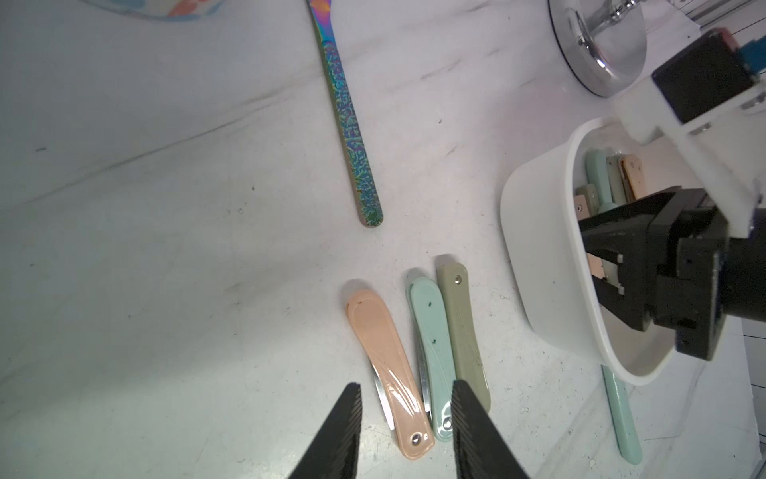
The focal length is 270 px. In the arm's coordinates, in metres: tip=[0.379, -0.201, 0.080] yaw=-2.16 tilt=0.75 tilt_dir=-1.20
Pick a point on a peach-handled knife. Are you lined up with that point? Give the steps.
Peach-handled knife: at (383, 361)
Where the gripper would land if lowered vertically: (396, 393)
Offset right in the image ≈ 0.020 m, after correcting for the viewing angle (in raw pixels, the point is left of the landing spot)
Offset up in the image ≈ -0.007 m, after correcting for the viewing angle (in raw pixels, the point is above the landing spot)
Image right, in the arm's axes = (cos(yaw), sin(yaw)) = (cos(-2.16), sin(-2.16)) = (-0.556, -0.831)
Image up, in the arm's axes = (-sin(yaw), cos(yaw)) = (0.831, -0.556)
Move = offset right × image right + offset up × image up = 0.020 × (-0.556, -0.831) + (-0.007) × (0.831, -0.556) = (-0.017, -0.013) m
Target = tip + move = (0.379, -0.201) + (-0.017, -0.013) = (0.362, -0.214) m
Distance to move = √((-0.017)² + (-0.013)²) = 0.021 m
Lined up (within 0.02 m)? 0.021 ≥ 0.02, so no
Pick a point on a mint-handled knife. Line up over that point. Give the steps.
Mint-handled knife: at (431, 343)
Where the gripper would land if lowered vertically: (396, 393)
Offset right in the image ≈ 0.053 m
Offset up in the image ≈ 0.000 m
Image right, in the arm's axes = (cos(yaw), sin(yaw)) = (cos(-2.16), sin(-2.16)) = (-0.556, -0.831)
Image up, in the arm's axes = (-sin(yaw), cos(yaw)) = (0.831, -0.556)
Move = offset right × image right + offset up × image up = 0.053 × (-0.556, -0.831) + 0.000 × (0.831, -0.556) = (-0.029, -0.044) m
Target = tip + move = (0.379, -0.201) + (-0.029, -0.044) = (0.350, -0.245) m
Distance to move = √((-0.029)² + (-0.044)²) = 0.053 m
Lined up before moving (within 0.02 m)? 0.053 ≥ 0.02, so no
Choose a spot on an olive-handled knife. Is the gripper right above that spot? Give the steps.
Olive-handled knife: at (462, 327)
Where the gripper would land if lowered vertically: (396, 393)
Offset right in the image ≈ 0.077 m
Offset up in the image ≈ 0.007 m
Image right, in the arm's axes = (cos(yaw), sin(yaw)) = (cos(-2.16), sin(-2.16)) = (-0.556, -0.831)
Image up, in the arm's axes = (-sin(yaw), cos(yaw)) = (0.831, -0.556)
Move = offset right × image right + offset up × image up = 0.077 × (-0.556, -0.831) + 0.007 × (0.831, -0.556) = (-0.037, -0.068) m
Target = tip + move = (0.379, -0.201) + (-0.037, -0.068) = (0.342, -0.269) m
Distance to move = √((-0.037)² + (-0.068)²) = 0.077 m
Lined up (within 0.02 m)? 0.077 ≥ 0.02, so no
